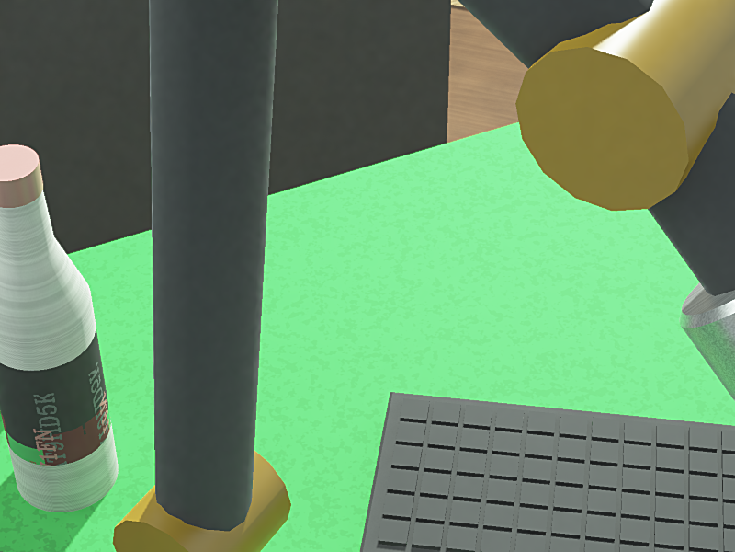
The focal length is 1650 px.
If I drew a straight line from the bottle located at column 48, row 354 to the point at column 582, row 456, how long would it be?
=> 12.4 inches.
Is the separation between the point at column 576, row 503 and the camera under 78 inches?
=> Yes.
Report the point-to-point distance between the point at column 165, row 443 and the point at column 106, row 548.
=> 8.9 inches.
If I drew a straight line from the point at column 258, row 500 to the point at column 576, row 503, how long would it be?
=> 9.0 inches.
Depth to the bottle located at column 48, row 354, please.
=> 34.5 inches.
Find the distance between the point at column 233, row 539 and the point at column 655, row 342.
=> 15.2 inches.
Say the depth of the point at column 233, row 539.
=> 30.5 inches.
